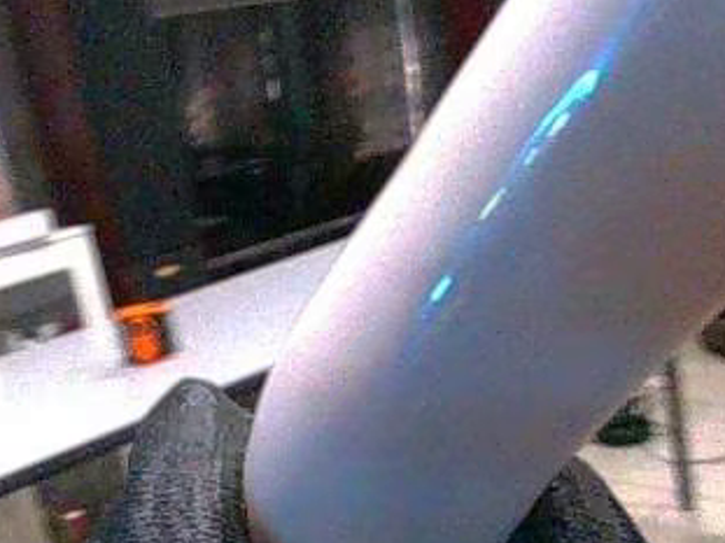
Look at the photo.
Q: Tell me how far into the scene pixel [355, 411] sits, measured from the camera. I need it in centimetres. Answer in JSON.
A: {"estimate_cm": 6.7}
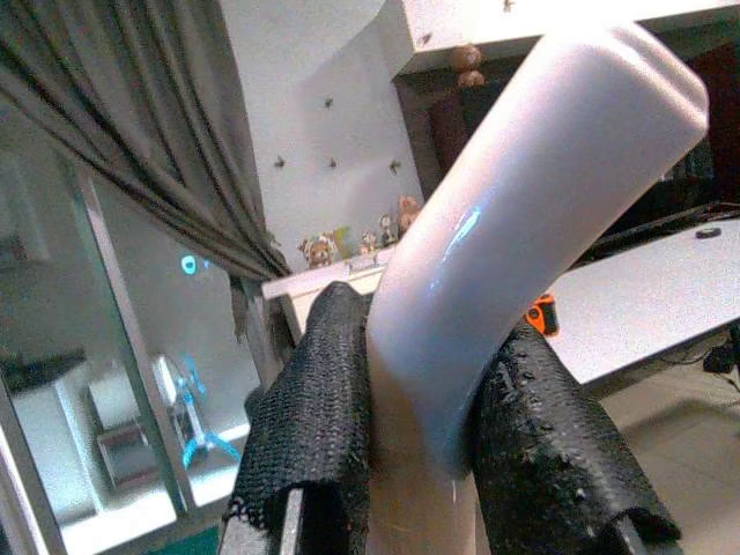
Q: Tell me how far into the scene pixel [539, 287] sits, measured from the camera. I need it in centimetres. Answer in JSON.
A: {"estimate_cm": 6.9}
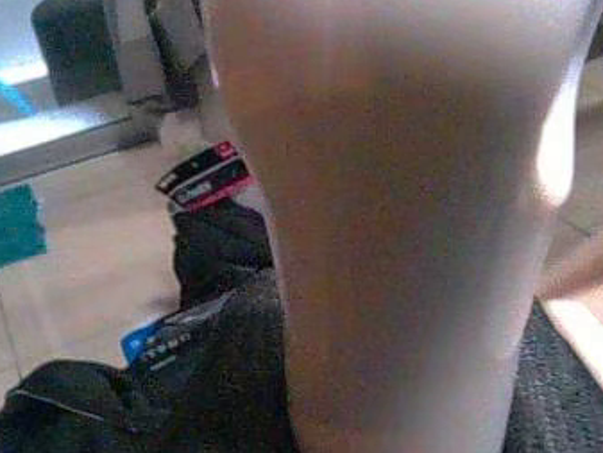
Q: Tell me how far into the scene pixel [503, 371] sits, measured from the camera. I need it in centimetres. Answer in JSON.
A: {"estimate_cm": 5.7}
